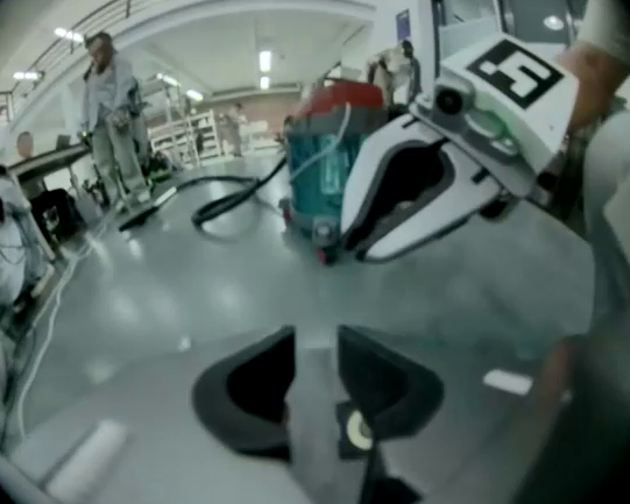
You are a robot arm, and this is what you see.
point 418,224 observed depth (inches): 4
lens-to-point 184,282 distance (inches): 16
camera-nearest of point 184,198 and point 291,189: point 291,189
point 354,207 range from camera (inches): 5
